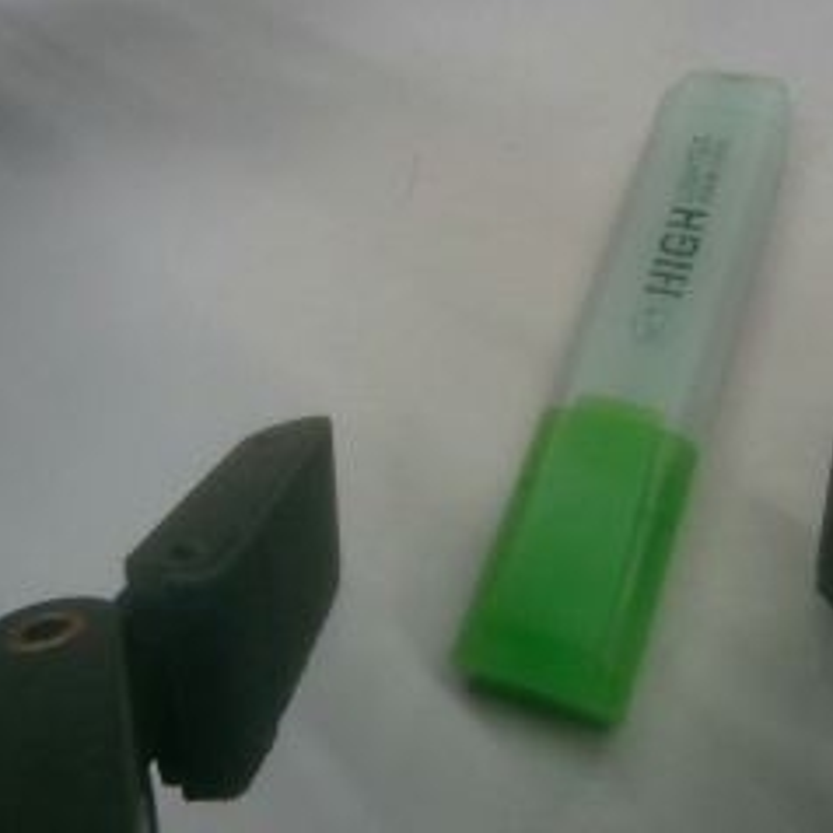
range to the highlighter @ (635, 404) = 11.2 cm
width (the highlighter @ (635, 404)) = 2.4 cm
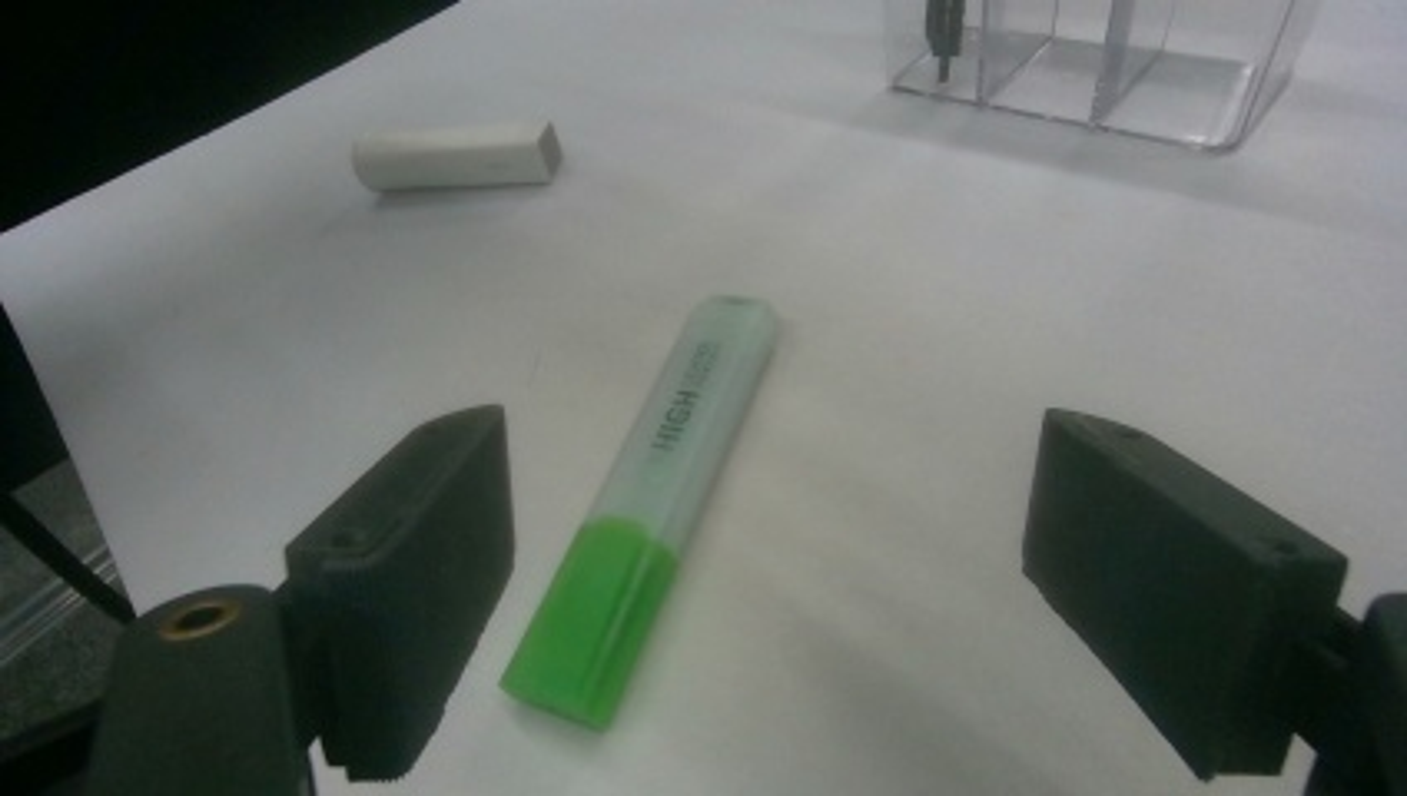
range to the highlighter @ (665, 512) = 16.6 cm
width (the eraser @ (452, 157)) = 2.4 cm
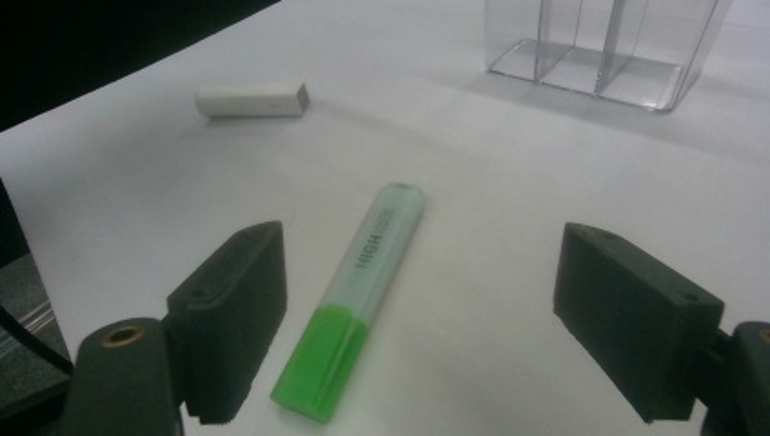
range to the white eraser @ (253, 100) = 30.2 cm
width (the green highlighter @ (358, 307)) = 2.4 cm
